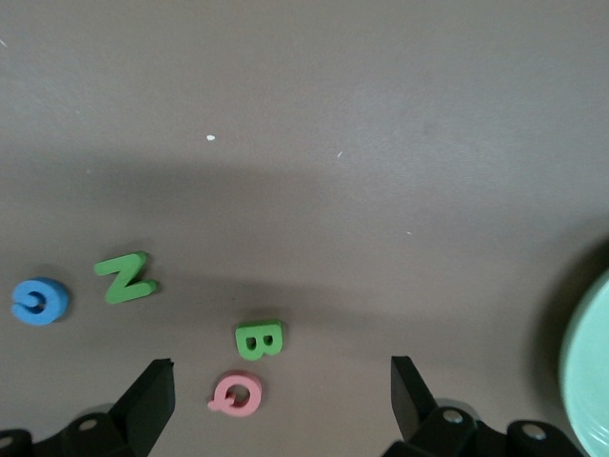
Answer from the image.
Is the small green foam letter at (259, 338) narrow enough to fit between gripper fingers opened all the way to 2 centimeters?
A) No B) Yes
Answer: A) No
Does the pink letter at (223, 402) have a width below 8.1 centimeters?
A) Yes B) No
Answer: A) Yes
